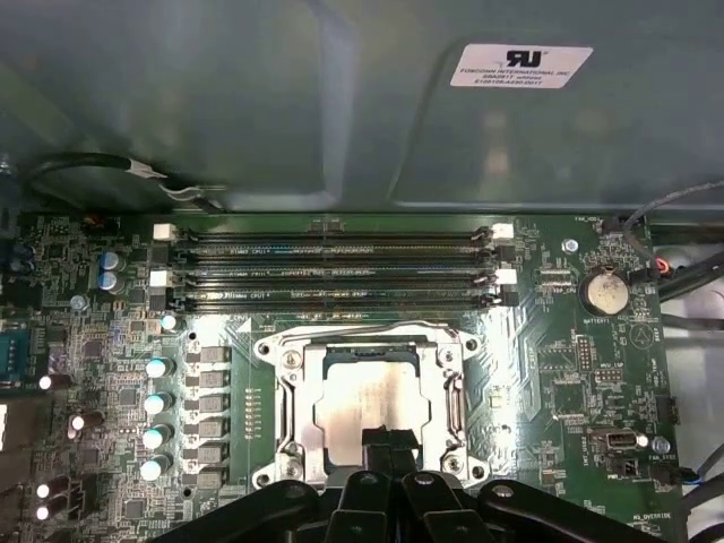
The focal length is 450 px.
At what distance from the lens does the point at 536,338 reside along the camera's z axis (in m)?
0.212

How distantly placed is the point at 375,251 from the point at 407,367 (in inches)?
2.18

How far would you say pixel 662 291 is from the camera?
0.756ft

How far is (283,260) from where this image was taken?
0.684ft

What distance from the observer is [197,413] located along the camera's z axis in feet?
0.640

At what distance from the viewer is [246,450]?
195 millimetres

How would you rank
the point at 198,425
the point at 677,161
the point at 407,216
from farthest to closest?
1. the point at 407,216
2. the point at 198,425
3. the point at 677,161

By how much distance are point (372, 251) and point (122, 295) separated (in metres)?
0.116

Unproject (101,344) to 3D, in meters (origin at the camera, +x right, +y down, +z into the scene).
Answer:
(-0.116, 0.030, 0.198)

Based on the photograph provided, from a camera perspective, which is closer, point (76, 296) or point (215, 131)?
point (215, 131)

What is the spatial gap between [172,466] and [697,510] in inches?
9.89

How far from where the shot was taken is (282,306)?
20.5 cm

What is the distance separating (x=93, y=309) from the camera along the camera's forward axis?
20.1 centimetres

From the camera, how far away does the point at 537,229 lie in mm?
221

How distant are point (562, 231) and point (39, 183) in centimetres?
22.7

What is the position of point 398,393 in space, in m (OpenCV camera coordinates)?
(0.016, 0.051, 0.196)
